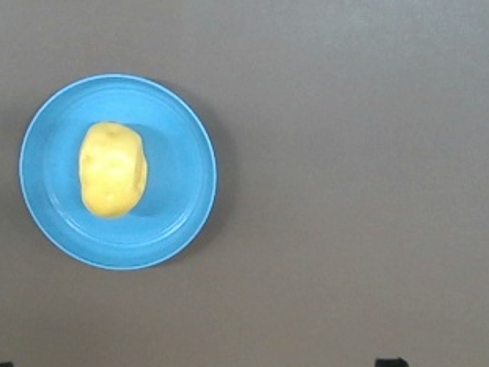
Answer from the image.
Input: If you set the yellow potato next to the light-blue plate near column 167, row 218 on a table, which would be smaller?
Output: the yellow potato
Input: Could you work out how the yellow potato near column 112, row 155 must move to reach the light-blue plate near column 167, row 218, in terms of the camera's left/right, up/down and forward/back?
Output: right: 4 centimetres / down: 6 centimetres / forward: 6 centimetres
